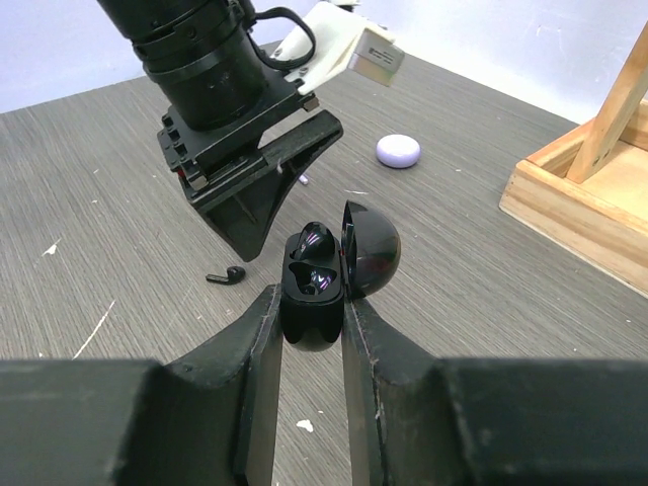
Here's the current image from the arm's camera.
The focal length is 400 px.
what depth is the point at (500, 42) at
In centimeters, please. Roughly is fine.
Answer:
58 cm
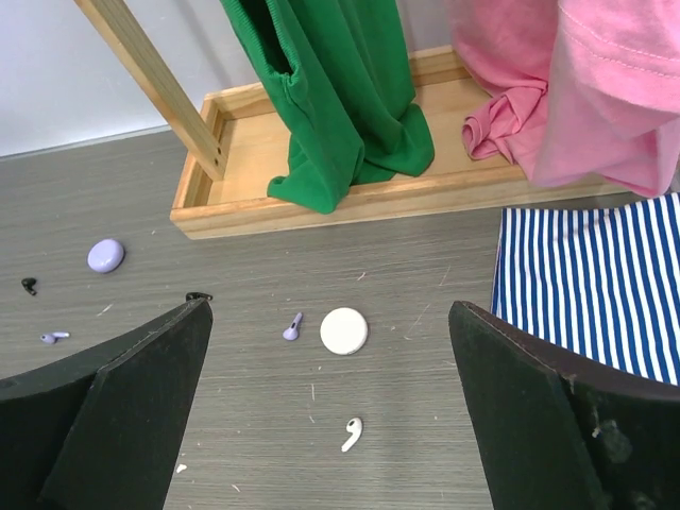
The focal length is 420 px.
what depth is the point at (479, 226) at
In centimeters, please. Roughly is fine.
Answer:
47 cm
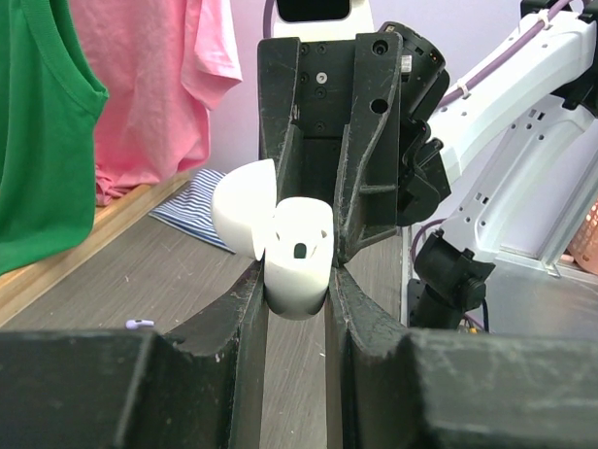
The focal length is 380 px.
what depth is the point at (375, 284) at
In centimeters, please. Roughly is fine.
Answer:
63 cm
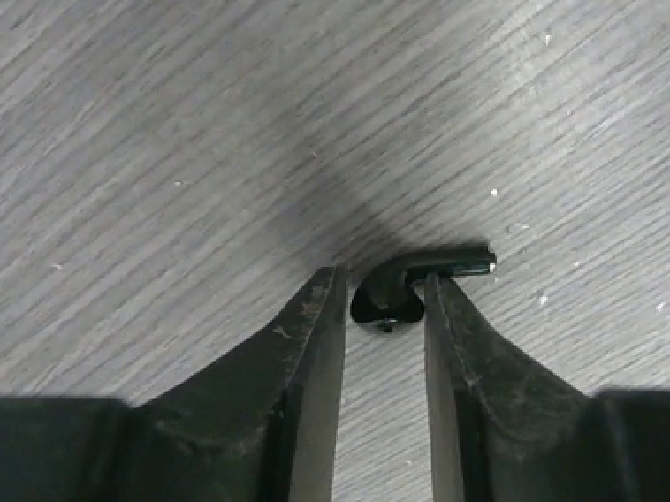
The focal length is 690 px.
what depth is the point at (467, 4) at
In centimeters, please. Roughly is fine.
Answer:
12 cm
